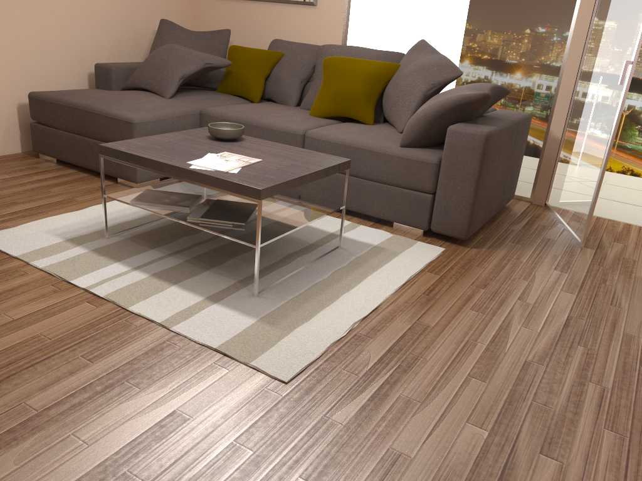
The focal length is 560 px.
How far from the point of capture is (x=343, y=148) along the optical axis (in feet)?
12.5

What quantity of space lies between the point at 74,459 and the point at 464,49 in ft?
13.9

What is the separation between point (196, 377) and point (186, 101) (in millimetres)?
2995

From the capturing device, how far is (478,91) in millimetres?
3534

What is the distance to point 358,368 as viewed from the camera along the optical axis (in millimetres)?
2254

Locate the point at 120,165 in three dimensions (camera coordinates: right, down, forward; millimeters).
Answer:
(-1484, -560, 4119)

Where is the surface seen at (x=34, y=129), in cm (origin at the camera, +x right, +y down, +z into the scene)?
(-235, -91, 456)

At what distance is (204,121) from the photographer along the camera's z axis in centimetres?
443

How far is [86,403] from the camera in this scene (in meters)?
1.93

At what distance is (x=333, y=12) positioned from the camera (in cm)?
516

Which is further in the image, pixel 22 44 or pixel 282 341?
pixel 22 44

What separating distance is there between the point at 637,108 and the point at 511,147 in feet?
16.7

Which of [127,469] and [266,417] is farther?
[266,417]

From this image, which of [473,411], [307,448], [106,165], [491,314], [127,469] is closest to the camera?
[127,469]

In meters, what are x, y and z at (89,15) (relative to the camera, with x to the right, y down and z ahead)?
(-2.08, -2.03, 5.01)

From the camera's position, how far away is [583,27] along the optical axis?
13.6ft

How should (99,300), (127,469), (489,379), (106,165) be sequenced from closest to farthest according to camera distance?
(127,469)
(489,379)
(99,300)
(106,165)

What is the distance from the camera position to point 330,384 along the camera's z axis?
2.14 metres

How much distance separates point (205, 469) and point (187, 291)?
3.79 feet

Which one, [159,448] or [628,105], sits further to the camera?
[628,105]

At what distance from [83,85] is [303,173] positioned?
3.31 meters

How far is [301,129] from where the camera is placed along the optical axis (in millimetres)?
3989

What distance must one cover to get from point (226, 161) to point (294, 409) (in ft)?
4.68
